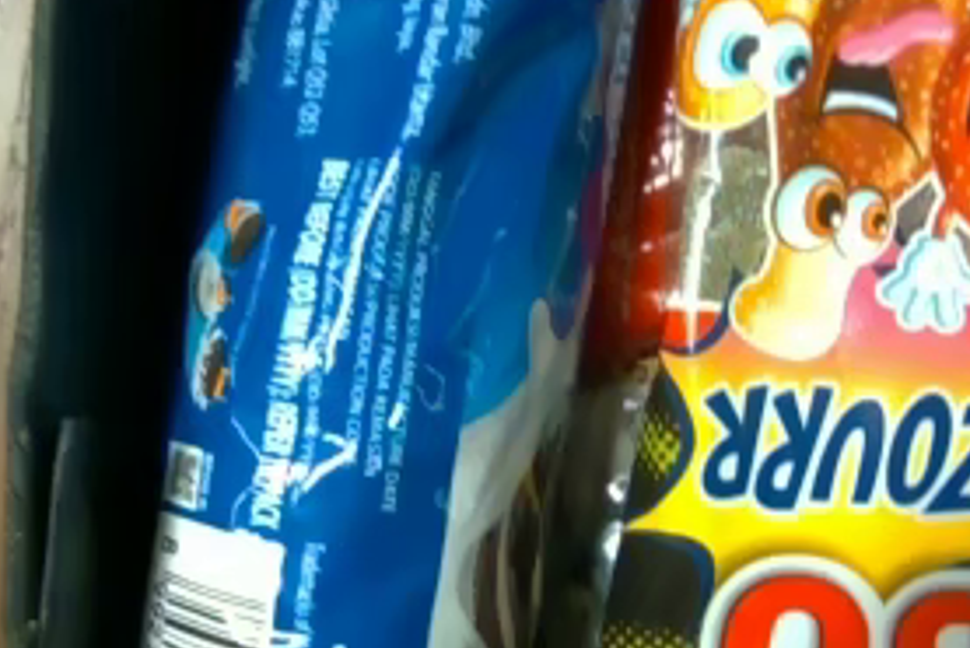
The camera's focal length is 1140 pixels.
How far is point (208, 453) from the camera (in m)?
0.104
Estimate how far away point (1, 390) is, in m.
0.178
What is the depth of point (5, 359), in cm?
17.7
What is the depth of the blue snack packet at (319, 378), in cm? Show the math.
Real size ≈ 3.6 cm
Edge pixels: (186, 355), (559, 420)
Apparent size = √((559 − 186)² + (420 − 355)²) = 379 px
Distance = focal length × real size / apparent size = 1140 × 3.6 / 379 = 10.8 cm
